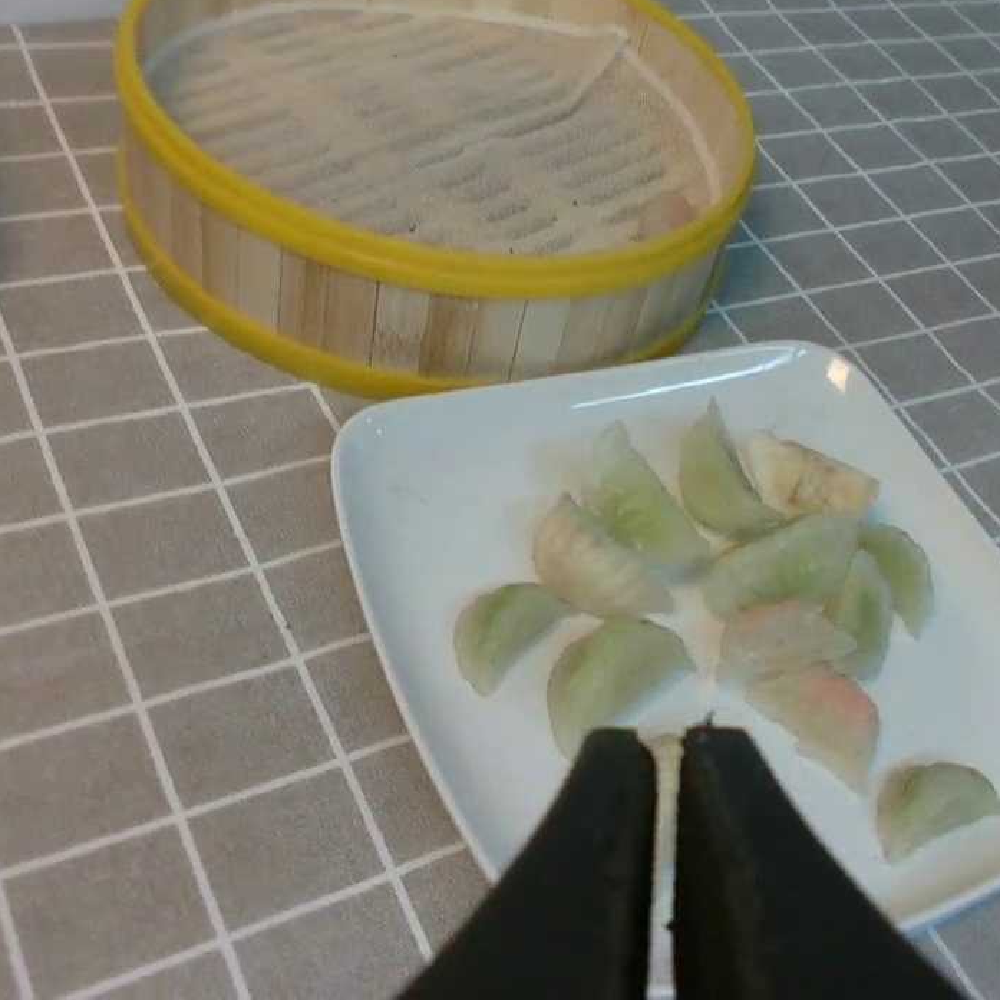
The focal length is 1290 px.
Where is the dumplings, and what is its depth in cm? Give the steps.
Position in the image: (629, 673)
Opposite edges: (549, 714), (671, 633)
Size in the image = √((671 − 549)² + (714 − 633)²) = 146 px
Real size ≈ 4.8 cm
Distance = focal length × real size ÷ size in the image = 1290 × 4.8 ÷ 146 = 42.4 cm
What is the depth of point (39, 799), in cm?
36.1
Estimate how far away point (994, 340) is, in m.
0.631
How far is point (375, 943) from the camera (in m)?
0.356
